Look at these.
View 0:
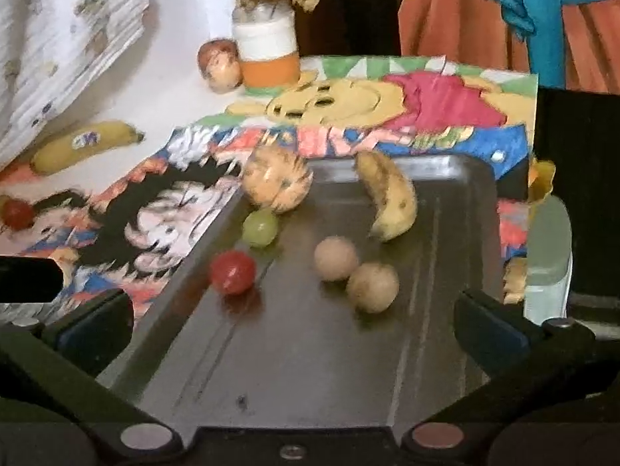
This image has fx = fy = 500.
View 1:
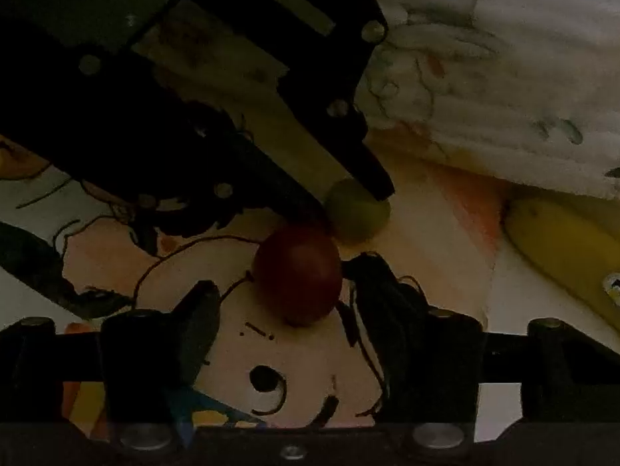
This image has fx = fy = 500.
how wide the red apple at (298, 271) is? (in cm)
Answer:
The red apple at (298, 271): about 3 centimetres.
